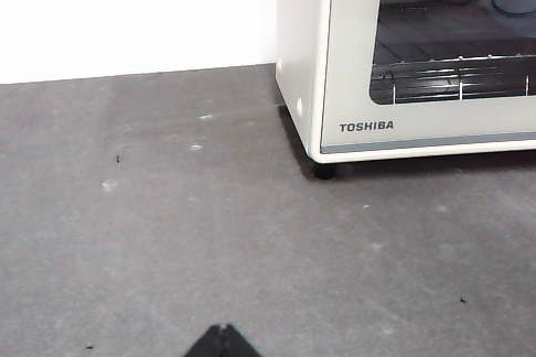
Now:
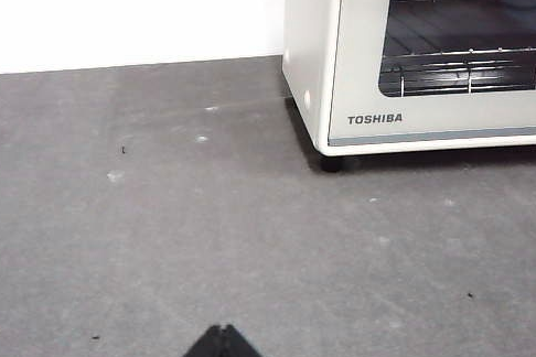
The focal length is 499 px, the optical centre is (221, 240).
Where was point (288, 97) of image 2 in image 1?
[281, 105]
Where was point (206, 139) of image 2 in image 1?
[200, 147]
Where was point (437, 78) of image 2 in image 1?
[428, 85]
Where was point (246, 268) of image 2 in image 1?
[240, 276]
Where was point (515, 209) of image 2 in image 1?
[507, 214]
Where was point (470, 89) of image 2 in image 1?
[461, 96]
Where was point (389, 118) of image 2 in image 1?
[381, 125]
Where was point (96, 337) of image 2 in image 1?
[90, 347]
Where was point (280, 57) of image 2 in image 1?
[273, 65]
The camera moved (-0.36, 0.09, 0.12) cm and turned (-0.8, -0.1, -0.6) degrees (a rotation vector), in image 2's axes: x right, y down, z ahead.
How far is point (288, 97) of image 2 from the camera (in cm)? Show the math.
Same point in image 1: (281, 105)
Lens distortion: small
With the camera's turn undone = (281, 105) rotated by (0.8, 0.1, 0.6) degrees = (284, 98)
Shift in x = 284 − 288 = -4 px, too small to triangulate
Depth ≈ 56.6 cm
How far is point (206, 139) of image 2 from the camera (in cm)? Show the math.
Same point in image 1: (200, 147)
Lens distortion: small
With the camera's turn undone = (200, 147) rotated by (0.8, 0.1, 0.6) degrees = (202, 140)
Shift in x = 202 − 206 = -4 px, too small to triangulate
Depth ≈ 48.7 cm
